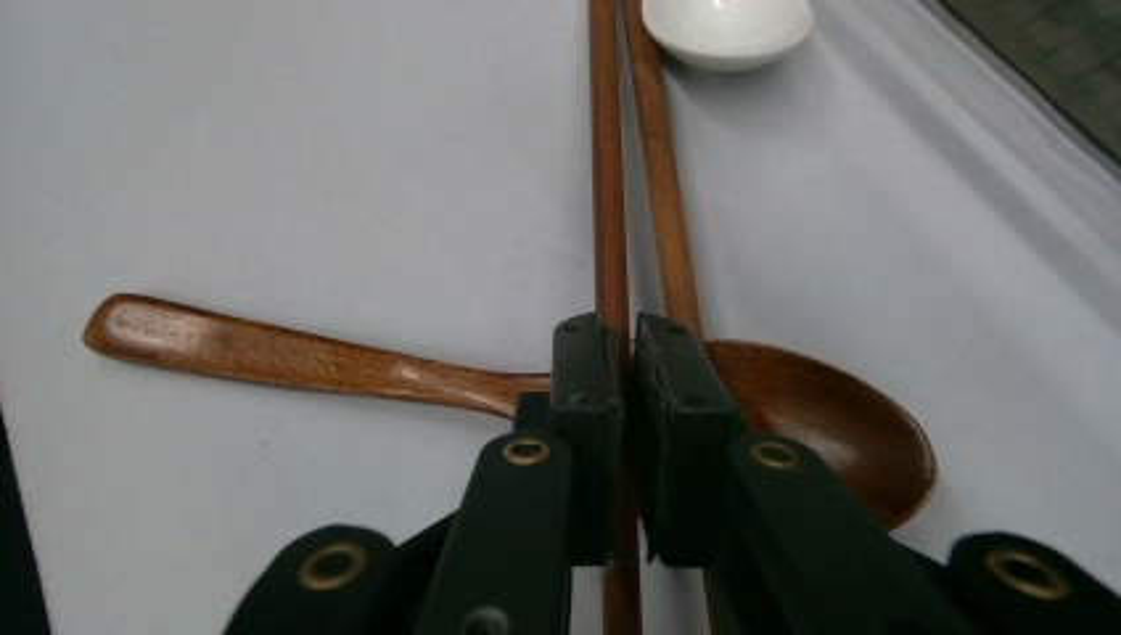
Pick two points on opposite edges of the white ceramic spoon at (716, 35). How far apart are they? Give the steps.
True size ~ 3.7 cm
Edge pixels: (651, 35), (807, 35)
Size in the image = 807 - 651 = 156 px
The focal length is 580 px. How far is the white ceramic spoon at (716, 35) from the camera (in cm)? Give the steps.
Depth = focal length * true size / size in the image = 580 * 3.7 / 156 = 13.8 cm
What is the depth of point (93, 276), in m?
0.146
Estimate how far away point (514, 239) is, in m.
0.143
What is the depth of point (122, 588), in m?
0.119
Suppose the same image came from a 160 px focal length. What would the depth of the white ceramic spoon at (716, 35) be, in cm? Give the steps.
Depth = focal length * true size / size in the image = 160 * 3.7 / 156 = 3.8 cm
